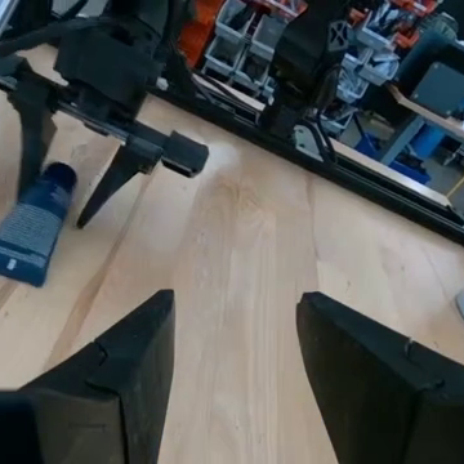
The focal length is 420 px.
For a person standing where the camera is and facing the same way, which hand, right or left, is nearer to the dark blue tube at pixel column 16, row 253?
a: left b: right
a
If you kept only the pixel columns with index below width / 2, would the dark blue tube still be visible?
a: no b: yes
b
